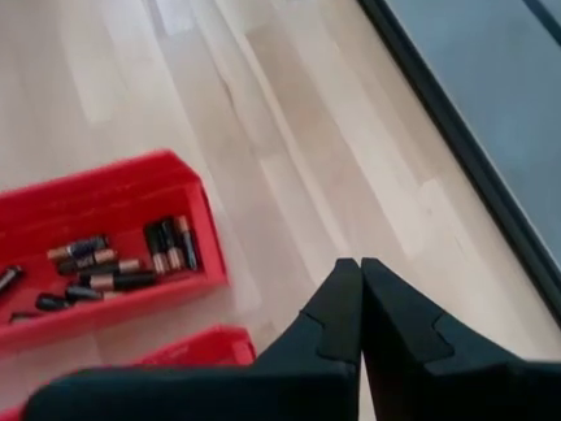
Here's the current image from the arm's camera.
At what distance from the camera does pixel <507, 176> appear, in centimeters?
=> approx. 139.3 centimeters
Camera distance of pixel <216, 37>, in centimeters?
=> approx. 48.7 centimeters
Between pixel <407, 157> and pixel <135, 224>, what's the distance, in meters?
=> approx. 0.275 meters
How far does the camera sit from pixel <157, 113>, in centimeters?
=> approx. 45.0 centimeters
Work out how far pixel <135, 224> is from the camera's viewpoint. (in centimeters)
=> approx. 39.2 centimeters
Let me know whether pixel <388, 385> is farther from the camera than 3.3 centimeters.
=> yes
